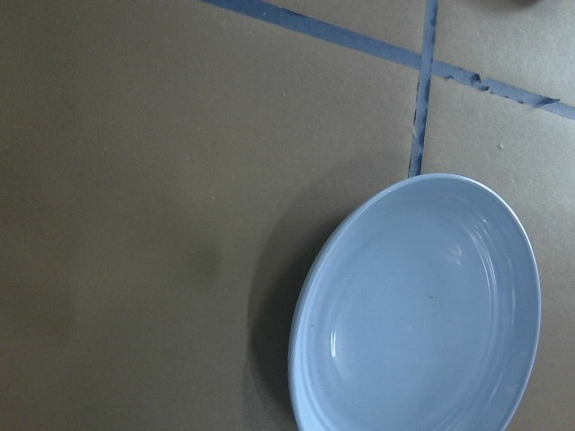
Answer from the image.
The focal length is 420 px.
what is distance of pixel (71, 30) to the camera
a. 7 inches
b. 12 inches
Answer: a
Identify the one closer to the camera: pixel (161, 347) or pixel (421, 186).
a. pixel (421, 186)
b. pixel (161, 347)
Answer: b
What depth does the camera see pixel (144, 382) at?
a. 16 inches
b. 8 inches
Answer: b
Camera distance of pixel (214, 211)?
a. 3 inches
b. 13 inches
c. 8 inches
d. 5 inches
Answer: c
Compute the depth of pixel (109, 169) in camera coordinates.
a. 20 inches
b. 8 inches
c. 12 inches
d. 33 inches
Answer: b
